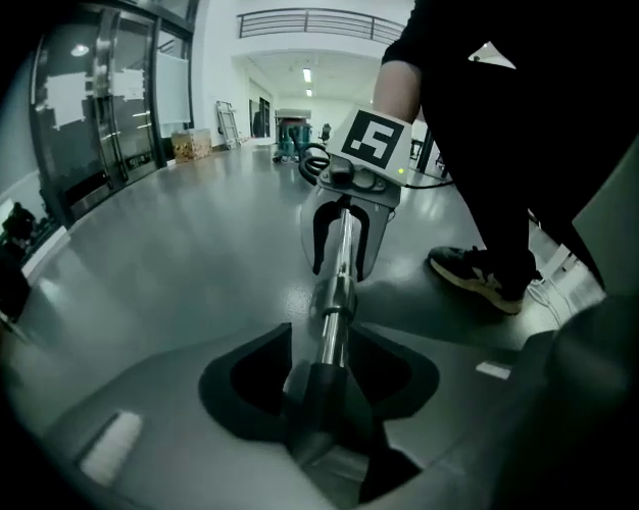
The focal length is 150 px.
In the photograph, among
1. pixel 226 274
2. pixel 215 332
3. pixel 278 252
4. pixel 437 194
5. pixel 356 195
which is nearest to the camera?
pixel 356 195

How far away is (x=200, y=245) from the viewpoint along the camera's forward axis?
37.7 cm

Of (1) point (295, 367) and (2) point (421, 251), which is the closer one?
(1) point (295, 367)

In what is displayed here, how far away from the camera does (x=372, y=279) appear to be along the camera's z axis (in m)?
0.34

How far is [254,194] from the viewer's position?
65.6 cm

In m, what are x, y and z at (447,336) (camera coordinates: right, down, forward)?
(0.248, 0.160, 0.228)

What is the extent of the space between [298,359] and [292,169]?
1.14m

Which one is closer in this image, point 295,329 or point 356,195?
point 356,195

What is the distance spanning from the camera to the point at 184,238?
394 mm

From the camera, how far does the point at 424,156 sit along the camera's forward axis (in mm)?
1469

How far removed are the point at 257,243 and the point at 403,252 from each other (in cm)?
41.3

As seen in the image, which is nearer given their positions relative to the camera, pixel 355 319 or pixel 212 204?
pixel 355 319

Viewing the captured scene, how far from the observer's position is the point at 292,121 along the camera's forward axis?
3.153ft

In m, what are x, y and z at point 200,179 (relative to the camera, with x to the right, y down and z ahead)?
(-0.872, -0.553, 0.887)

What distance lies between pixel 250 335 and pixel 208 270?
0.20 m

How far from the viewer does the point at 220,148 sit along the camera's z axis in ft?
8.18

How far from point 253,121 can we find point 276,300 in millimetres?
6085

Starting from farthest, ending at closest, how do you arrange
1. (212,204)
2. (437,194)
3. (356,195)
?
(437,194), (212,204), (356,195)

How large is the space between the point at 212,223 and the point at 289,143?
1.03 m

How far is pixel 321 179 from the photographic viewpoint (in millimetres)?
184

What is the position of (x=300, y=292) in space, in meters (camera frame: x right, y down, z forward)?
(-0.038, 0.074, 0.300)

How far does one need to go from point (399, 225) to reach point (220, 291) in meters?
0.58

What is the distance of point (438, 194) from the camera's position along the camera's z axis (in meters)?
0.90
